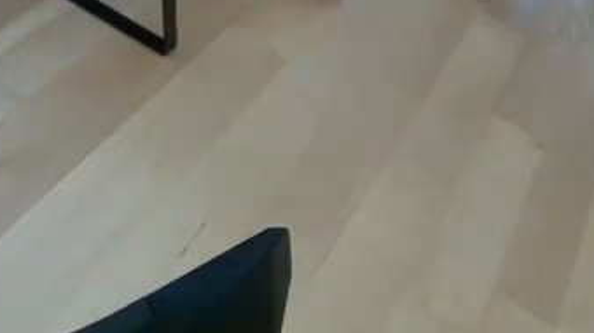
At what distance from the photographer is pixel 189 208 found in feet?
1.07

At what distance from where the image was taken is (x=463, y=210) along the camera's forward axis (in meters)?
0.35

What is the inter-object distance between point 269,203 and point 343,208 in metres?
0.04

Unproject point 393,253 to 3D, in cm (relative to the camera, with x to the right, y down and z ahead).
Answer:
(5.8, 5.2, 33.2)

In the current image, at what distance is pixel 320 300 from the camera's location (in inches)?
12.24

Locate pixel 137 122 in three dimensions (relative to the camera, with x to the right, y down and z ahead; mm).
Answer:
(-90, -26, 348)

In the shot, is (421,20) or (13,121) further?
(421,20)

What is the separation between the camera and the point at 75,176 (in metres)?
0.33

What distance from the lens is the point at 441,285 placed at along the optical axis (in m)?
0.33

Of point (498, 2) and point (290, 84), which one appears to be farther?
point (498, 2)

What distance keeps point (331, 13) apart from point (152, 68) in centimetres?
13.7

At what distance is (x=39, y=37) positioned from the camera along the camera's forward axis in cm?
36.8

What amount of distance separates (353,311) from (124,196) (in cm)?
13.8

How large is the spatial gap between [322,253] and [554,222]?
0.16 meters

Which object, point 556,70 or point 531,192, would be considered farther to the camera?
point 556,70

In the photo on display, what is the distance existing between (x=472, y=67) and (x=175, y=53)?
8.52 inches

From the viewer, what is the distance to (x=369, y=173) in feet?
1.17

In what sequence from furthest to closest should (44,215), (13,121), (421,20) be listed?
(421,20), (13,121), (44,215)

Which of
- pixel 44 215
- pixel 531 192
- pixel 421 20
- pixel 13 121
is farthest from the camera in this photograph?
pixel 421 20

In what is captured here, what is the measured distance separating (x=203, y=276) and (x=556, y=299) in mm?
310

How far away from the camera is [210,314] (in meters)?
0.07

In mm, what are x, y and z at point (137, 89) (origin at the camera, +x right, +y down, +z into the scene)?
(-94, -46, 360)

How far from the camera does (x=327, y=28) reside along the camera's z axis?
0.41m
